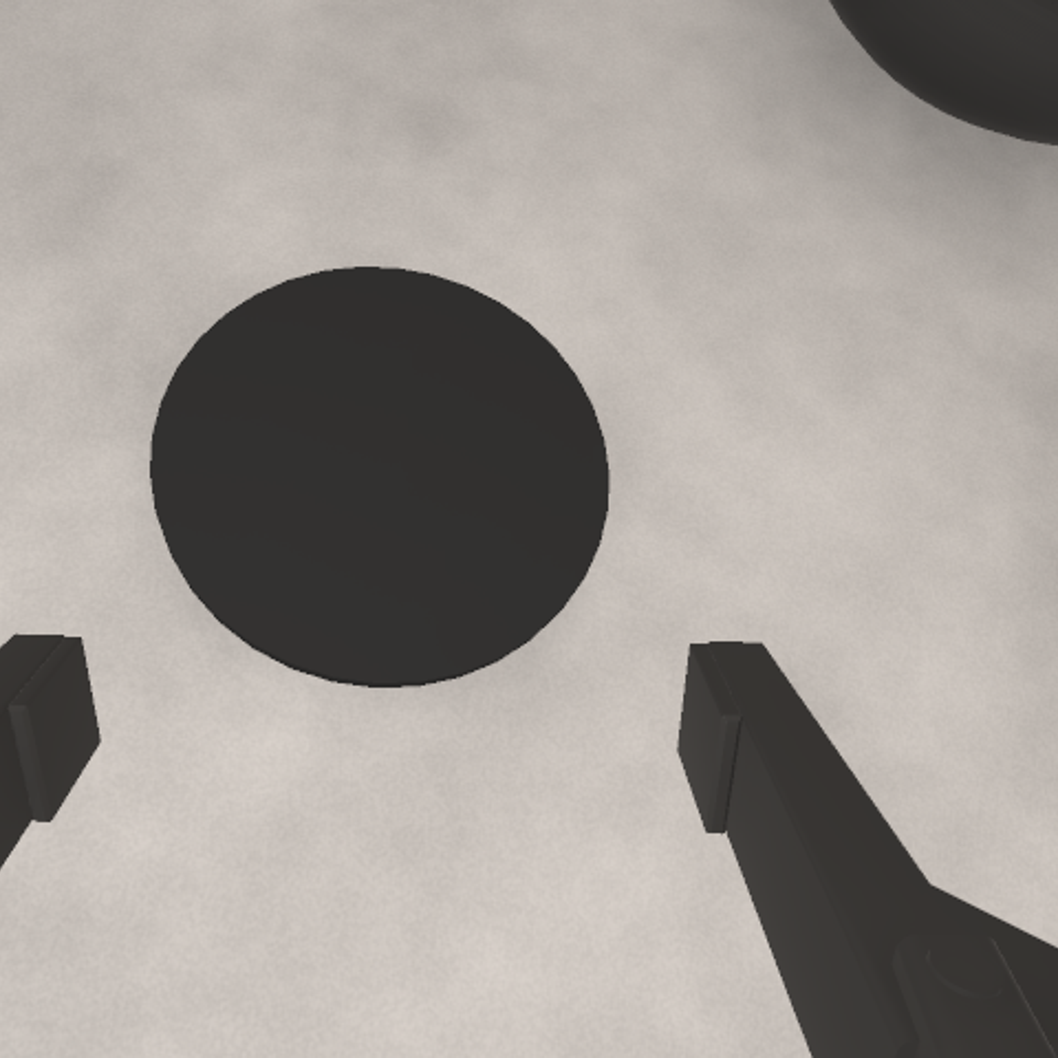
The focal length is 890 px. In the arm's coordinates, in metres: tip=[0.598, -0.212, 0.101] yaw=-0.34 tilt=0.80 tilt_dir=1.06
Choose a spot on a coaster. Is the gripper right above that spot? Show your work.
Coaster: pixel (380, 477)
Going straight down, the gripper lands at: (360, 747)
Error right in the image ≈ 0.000 m
Error up in the image ≈ 0.050 m
Image right, in the arm's axes = (cos(yaw), sin(yaw)) = (cos(-0.34), sin(-0.34)) = (0.943, -0.333)
Image up, in the arm's axes = (-sin(yaw), cos(yaw)) = (0.333, 0.943)
Move = error right × image right + error up × image up = 0.000 × (0.943, -0.333) + 0.050 × (0.333, 0.943) = (0.017, 0.047) m
New position = tip + move = (0.598, -0.212) + (0.017, 0.047) = (0.615, -0.165) m
Length of the move = √(0.017² + 0.047²) = 0.050 m
Lined up (within 0.02 m)? 0.050 ≥ 0.02, so no
